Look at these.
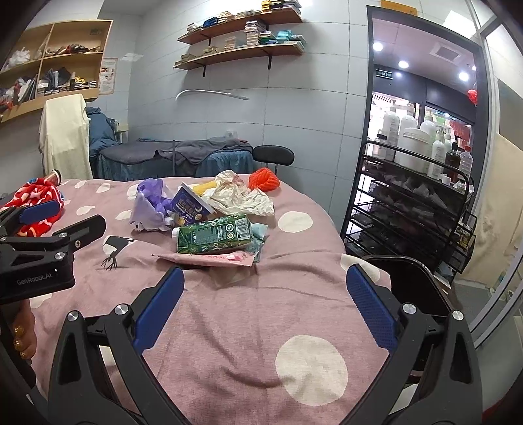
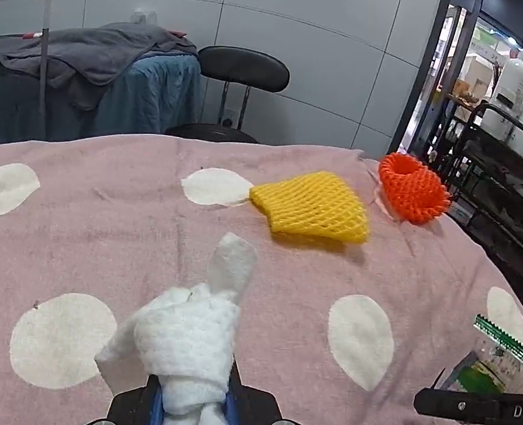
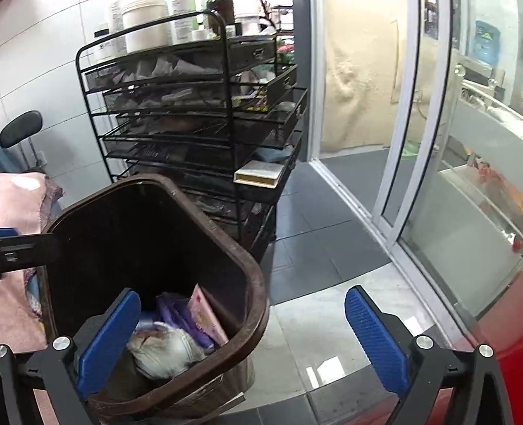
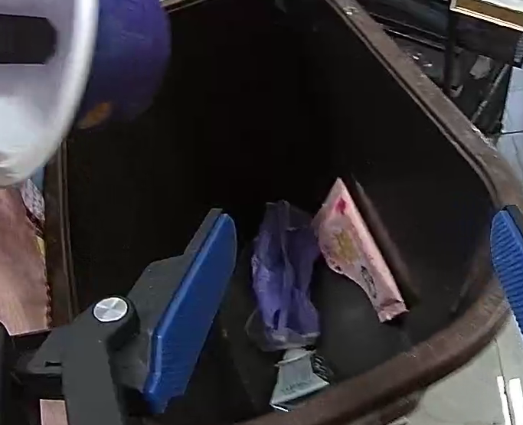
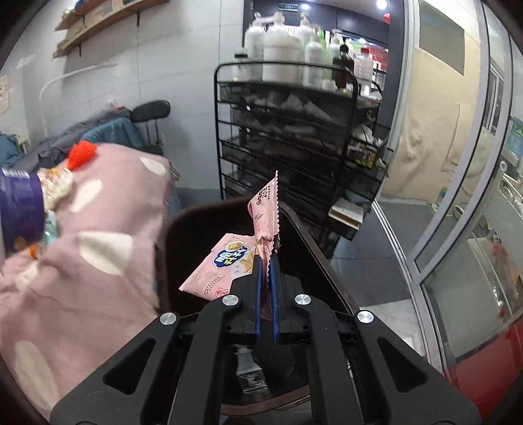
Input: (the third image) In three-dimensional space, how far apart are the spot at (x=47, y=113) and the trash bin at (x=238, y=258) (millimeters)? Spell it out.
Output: One thousand three hundred eighty-one millimetres
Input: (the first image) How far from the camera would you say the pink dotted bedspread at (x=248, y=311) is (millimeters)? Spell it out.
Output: One hundred eighty-two millimetres
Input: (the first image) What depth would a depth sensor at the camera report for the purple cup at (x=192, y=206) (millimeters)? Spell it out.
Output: Three hundred twenty-four millimetres
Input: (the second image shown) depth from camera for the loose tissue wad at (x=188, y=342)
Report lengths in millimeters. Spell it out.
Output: Ninety-seven millimetres
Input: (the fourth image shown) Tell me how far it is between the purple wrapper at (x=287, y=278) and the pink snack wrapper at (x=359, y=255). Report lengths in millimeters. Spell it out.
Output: Eighty-three millimetres
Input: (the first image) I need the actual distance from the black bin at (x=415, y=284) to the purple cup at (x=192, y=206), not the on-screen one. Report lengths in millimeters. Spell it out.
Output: Five hundred twenty-two millimetres
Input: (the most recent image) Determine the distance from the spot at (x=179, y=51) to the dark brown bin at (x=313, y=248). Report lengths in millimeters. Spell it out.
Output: One thousand three hundred thirty millimetres
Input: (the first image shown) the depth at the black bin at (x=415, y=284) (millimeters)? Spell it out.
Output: Three hundred sixty millimetres
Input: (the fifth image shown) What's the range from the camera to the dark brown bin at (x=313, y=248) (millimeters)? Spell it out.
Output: Two hundred sixty-one millimetres
